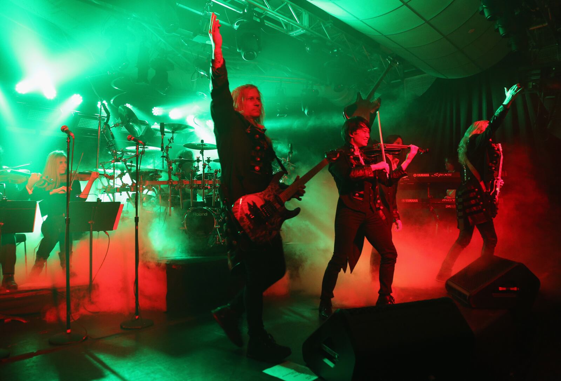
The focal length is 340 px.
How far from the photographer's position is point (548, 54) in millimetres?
6055

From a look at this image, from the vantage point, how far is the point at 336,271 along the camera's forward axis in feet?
11.0

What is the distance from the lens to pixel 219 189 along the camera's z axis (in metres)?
2.48

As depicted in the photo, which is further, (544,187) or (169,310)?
(544,187)

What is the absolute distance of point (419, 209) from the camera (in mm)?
7012

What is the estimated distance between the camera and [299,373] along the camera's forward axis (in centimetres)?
204

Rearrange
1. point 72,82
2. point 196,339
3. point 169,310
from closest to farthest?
point 196,339 < point 169,310 < point 72,82

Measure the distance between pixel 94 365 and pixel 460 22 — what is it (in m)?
5.84

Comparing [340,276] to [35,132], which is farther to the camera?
[35,132]

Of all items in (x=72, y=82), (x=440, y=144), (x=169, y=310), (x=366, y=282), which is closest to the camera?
(x=169, y=310)

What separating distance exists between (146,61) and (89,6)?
1778 millimetres

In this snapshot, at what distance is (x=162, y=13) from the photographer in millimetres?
6129

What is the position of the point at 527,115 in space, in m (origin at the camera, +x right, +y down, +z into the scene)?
(4.32, -1.31, 6.02)

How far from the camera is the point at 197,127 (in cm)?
1202

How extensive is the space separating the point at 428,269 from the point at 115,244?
495cm

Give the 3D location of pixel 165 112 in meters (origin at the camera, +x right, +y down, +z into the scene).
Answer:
(-3.75, -2.55, 11.23)

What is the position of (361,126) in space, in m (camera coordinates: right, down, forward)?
(0.82, -0.65, 3.50)

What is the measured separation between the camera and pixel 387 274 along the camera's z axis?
335 centimetres

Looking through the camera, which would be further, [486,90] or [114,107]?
[114,107]

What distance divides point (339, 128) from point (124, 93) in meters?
6.10

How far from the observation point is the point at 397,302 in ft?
12.4

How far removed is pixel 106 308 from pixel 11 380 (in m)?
1.90

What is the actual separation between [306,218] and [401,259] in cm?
266
